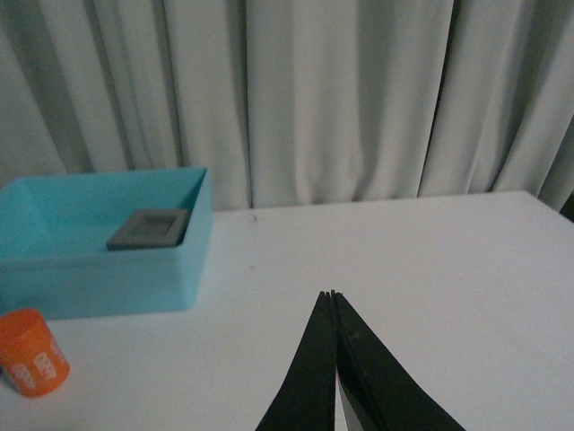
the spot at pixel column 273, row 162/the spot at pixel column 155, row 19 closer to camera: the spot at pixel column 155, row 19
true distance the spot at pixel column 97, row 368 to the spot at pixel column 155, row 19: 46.2 cm
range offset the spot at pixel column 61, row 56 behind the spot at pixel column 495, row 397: 14.7 cm
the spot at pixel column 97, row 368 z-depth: 39.1 cm
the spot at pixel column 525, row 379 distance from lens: 37.0 cm
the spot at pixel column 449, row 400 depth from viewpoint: 35.3 cm
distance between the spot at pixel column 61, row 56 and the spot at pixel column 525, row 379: 70.6 cm
